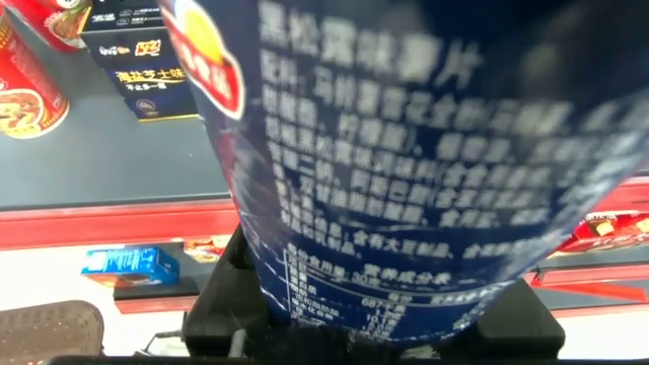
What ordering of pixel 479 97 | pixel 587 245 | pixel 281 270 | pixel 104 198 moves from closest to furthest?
pixel 479 97
pixel 281 270
pixel 104 198
pixel 587 245

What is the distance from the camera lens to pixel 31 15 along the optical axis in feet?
1.13

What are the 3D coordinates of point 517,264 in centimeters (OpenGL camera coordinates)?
(2.9, -1.2, -5.0)

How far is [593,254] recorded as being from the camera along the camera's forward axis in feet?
2.36

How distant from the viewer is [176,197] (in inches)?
11.81

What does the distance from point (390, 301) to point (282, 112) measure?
0.04 m

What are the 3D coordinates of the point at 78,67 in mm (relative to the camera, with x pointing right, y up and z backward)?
(-279, 133, -371)

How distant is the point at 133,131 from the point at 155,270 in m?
0.35

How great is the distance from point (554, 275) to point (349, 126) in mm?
875

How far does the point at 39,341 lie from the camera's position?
0.31 metres

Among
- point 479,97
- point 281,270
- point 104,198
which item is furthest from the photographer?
point 104,198

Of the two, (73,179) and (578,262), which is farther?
(578,262)

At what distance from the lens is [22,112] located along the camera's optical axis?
0.31 m

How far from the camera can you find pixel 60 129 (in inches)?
13.09

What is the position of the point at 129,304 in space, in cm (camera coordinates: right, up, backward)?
(-38.4, -23.1, -64.2)

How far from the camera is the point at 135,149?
0.32m

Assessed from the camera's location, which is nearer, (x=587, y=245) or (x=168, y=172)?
(x=168, y=172)

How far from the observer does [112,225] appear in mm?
301

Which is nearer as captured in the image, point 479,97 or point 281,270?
point 479,97

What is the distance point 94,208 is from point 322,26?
336 millimetres

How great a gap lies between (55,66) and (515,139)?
48.5cm

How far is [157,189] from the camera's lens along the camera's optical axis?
303 millimetres

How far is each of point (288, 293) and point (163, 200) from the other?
0.893ft
